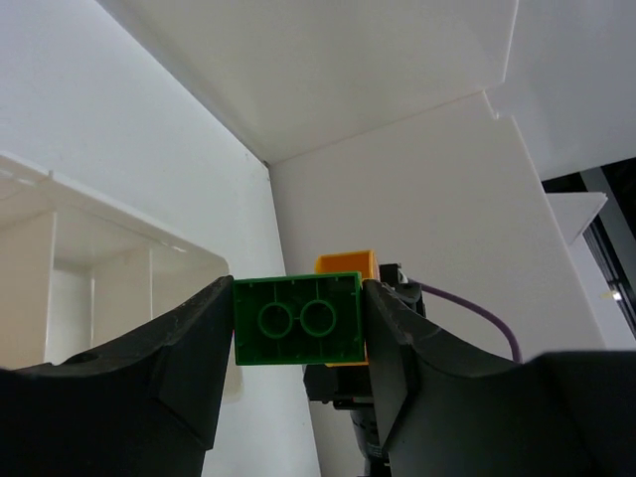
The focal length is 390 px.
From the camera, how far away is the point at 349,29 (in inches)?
24.08

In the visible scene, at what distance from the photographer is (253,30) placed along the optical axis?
22.96 inches

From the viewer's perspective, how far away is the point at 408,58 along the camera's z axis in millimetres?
698

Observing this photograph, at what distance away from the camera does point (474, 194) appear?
785mm

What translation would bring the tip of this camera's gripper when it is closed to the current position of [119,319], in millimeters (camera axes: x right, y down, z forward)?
(-157, 45, 165)

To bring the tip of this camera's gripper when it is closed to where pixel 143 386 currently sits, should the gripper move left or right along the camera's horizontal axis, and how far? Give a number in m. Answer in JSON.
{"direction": "left", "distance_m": 0.027}

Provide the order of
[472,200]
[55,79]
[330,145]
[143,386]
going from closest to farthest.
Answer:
[143,386] → [55,79] → [472,200] → [330,145]

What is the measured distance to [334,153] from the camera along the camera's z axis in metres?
0.910

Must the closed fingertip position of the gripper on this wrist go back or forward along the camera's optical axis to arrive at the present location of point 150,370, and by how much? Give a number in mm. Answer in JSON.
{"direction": "back", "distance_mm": 75}

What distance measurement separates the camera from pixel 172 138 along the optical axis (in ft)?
1.773

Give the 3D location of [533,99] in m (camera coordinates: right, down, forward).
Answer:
(0.513, -0.347, 0.927)

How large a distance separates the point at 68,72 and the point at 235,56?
0.964ft

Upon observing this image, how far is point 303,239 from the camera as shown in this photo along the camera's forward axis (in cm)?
88.2

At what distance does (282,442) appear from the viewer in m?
0.600

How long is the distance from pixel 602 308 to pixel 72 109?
2.425m

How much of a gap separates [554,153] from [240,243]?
1043 mm

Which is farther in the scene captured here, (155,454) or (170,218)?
(170,218)

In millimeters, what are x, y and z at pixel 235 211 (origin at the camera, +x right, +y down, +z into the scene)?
(-147, -57, 670)

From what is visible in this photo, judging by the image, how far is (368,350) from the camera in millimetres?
141

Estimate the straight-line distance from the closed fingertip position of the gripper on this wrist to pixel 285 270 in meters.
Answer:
0.732

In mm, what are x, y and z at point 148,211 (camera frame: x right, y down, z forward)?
(-199, -38, 449)

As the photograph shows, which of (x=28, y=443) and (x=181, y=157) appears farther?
(x=181, y=157)

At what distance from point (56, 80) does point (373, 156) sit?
631 mm

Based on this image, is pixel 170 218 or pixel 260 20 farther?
pixel 260 20

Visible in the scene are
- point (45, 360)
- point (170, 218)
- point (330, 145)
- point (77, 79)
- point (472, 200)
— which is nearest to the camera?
point (45, 360)

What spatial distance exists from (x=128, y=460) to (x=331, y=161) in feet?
2.860

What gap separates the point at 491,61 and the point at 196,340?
2.726ft
